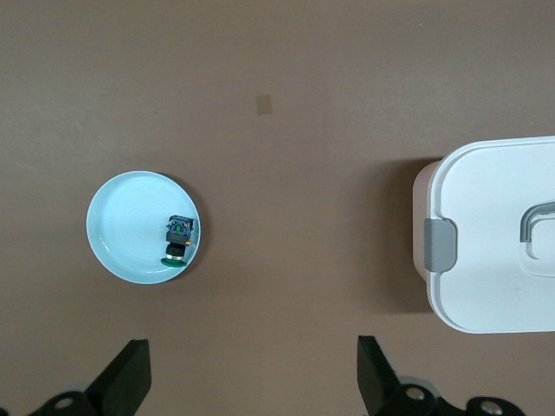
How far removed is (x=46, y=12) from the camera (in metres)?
0.541

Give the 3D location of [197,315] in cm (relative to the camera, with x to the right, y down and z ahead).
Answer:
(-13.7, 18.4, 59.9)

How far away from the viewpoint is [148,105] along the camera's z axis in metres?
0.555

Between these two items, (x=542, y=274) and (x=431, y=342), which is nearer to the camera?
(x=542, y=274)

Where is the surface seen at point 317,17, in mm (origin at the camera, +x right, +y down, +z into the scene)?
(60, -289, 531)

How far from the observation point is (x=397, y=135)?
550 millimetres

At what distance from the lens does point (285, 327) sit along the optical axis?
1.959 ft

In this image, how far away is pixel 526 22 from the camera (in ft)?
1.719

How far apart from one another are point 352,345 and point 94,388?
549 mm

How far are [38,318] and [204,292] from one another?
0.299 m

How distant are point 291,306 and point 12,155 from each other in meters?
0.524

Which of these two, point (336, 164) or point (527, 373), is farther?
point (527, 373)

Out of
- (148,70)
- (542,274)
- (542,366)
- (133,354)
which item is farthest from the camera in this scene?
(542,366)

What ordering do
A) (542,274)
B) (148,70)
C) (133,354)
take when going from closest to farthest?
1. (133,354)
2. (542,274)
3. (148,70)

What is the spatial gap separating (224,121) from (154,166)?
13.5 centimetres

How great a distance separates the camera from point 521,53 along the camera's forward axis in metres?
0.530

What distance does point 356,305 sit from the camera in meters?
0.588

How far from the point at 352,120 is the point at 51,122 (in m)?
0.483

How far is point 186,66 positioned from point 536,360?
0.758 meters

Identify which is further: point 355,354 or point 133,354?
point 355,354

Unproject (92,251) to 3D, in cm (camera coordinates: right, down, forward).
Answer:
(-31.3, 7.4, 59.1)

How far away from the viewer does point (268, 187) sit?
1.859ft

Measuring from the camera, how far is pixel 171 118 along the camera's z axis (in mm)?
557
